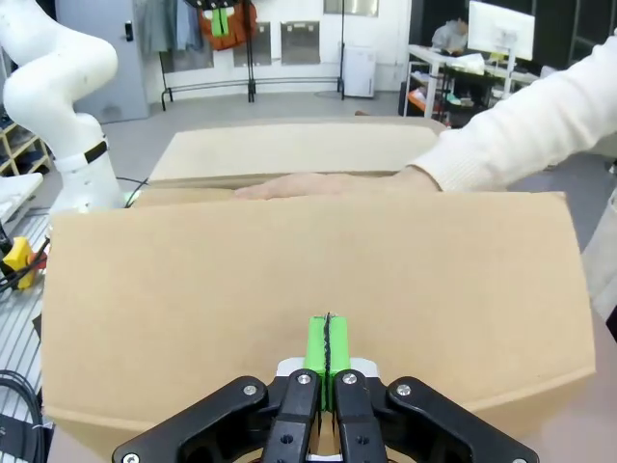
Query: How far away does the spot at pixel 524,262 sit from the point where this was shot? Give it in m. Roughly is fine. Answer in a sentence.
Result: Relative to the camera, the spot at pixel 524,262 sits at a depth of 0.2 metres.
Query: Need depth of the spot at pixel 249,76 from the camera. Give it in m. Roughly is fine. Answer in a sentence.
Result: From the lens, the spot at pixel 249,76 is about 3.6 metres away.
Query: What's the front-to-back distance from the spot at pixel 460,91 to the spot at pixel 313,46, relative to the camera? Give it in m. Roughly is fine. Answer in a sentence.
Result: The depth of the spot at pixel 313,46 exceeds that of the spot at pixel 460,91 by 1.1 metres.
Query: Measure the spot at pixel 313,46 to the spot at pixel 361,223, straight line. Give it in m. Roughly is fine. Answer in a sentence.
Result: The distance of the spot at pixel 313,46 from the spot at pixel 361,223 is about 4.0 metres.
